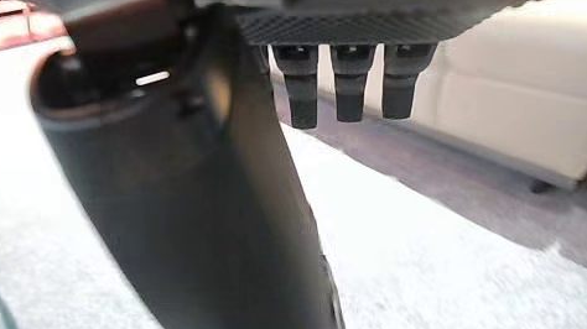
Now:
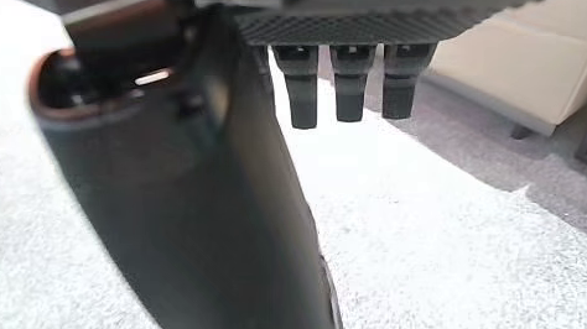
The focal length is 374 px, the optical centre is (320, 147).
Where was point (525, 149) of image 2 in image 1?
[548, 203]
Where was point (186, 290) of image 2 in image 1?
on the gripper
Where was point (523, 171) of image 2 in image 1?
[550, 227]
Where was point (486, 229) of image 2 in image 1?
[526, 292]
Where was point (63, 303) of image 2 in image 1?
out of view
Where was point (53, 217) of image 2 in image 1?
[78, 308]
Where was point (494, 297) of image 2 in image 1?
out of view
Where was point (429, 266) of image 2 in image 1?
out of view
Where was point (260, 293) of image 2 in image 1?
on the gripper
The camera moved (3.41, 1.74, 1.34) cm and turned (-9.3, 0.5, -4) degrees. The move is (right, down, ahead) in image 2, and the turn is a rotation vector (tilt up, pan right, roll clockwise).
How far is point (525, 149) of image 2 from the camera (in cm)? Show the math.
Same point in image 1: (548, 203)
Lens distortion: small
With the camera's turn undone = (548, 203) rotated by (9.3, -0.5, 4) degrees = (538, 157)
Parallax in x = 538 - 525 = 13 px
Pixels from centre = 538 - 320 = 218 px
Depth = (focal length * move right - pixels from centre * move ahead) / parallax = (374 * 3.41 - 218 * 1.34) / 13 = (1275.34 - 292.12) / 13 = 983.22 / 13 = 75.6 cm
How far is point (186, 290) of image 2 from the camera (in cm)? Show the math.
Same point in image 1: it moves with the camera, so can't triangulate
Depth: about 7.1 cm
